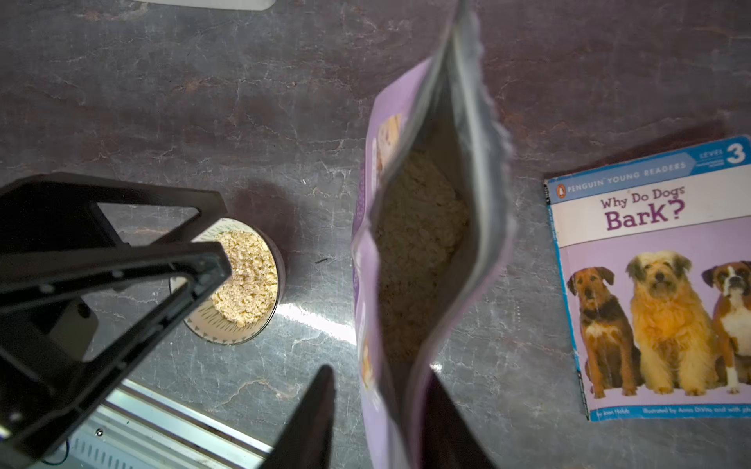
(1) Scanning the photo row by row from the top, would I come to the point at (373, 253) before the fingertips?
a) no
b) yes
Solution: b
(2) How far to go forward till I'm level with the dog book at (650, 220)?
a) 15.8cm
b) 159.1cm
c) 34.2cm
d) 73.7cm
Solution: a
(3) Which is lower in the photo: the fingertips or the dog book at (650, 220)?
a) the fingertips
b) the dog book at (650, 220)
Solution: a
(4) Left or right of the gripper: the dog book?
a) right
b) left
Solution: a
